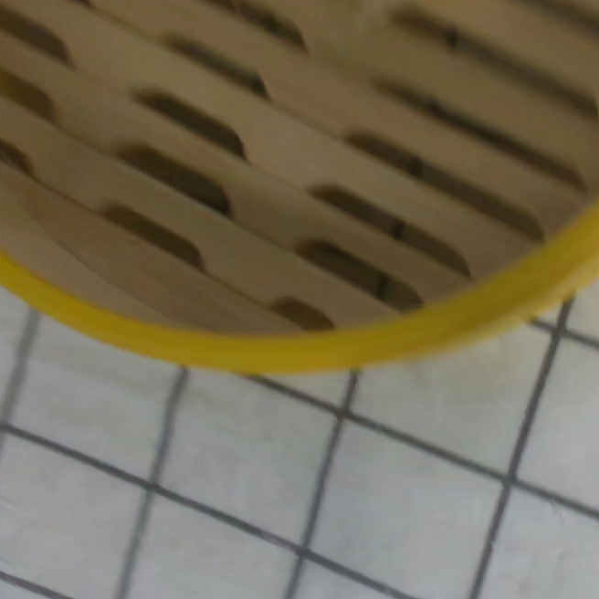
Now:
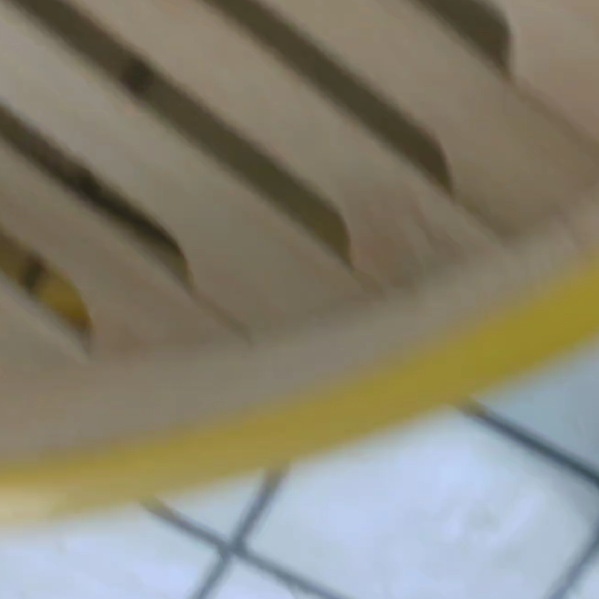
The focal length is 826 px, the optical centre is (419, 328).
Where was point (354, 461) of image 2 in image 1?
[563, 405]
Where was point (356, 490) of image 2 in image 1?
[568, 423]
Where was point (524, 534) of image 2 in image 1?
out of view
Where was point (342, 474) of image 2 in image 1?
[558, 414]
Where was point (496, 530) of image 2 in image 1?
out of view
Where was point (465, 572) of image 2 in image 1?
out of view
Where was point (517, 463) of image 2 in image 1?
out of view
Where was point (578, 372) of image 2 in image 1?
out of view
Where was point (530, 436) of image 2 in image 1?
out of view
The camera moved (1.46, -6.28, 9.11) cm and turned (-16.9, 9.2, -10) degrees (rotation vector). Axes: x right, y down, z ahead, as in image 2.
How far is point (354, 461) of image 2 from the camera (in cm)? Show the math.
Same point in image 1: (563, 405)
Lens distortion: small
Without the rotation = (563, 405) rotated by (16.9, -9.2, 10) degrees = (436, 173)
Disparity in y = 173 − 461 = -288 px
Pixels from centre = 173 − 328 = -155 px
Depth = (focal length × move down − pixels from centre × move ahead) ÷ disparity = (826 × (-6.28) − (-155) × 9.11) ÷ (-288) = (-5187.28 − (-1412.05)) ÷ (-288) = -3775.23 ÷ (-288) = 13.1 cm
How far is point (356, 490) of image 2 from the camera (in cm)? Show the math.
Same point in image 1: (568, 423)
Lens distortion: small
Without the rotation = (568, 423) rotated by (16.9, -9.2, 10) degrees = (437, 191)
Disparity in y = 191 − 490 = -299 px
Pixels from centre = 191 − 328 = -137 px
Depth = (focal length × move down − pixels from centre × move ahead) ÷ disparity = (826 × (-6.28) − (-137) × 9.11) ÷ (-299) = (-5187.28 − (-1248.07)) ÷ (-299) = -3939.21 ÷ (-299) = 13.2 cm
